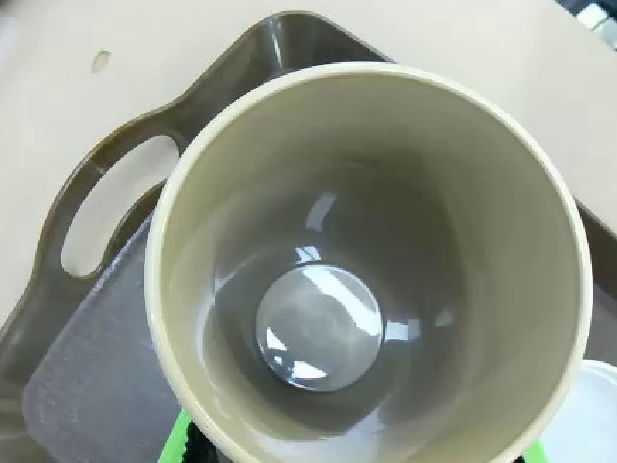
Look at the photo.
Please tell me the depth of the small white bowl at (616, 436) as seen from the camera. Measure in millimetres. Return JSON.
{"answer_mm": 205}

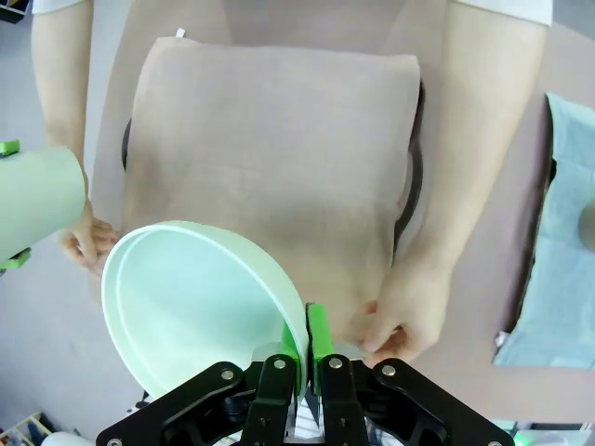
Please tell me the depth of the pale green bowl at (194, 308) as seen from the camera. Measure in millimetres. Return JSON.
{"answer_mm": 170}

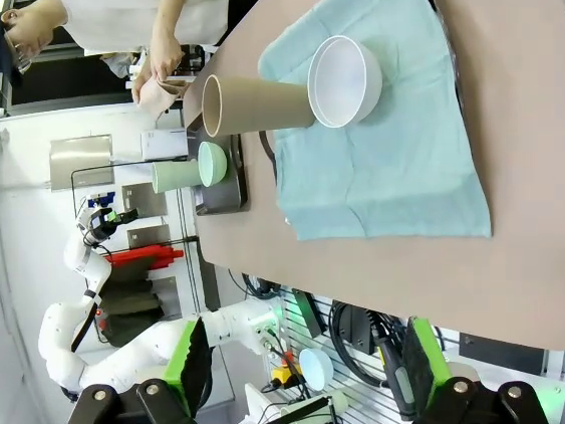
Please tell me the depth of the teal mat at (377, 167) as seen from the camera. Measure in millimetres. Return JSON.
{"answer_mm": 445}

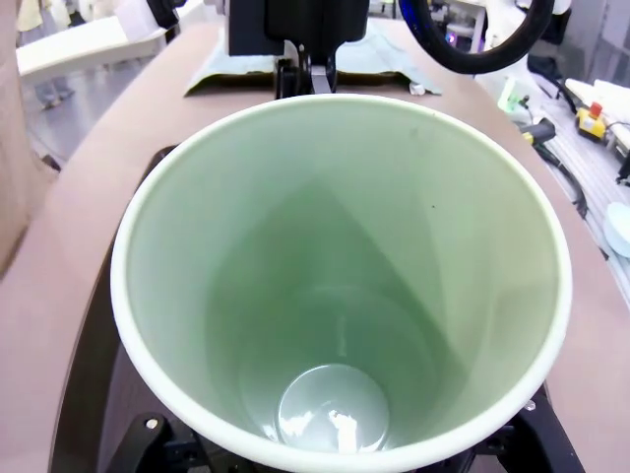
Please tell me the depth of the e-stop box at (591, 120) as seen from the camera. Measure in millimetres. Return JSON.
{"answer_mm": 717}

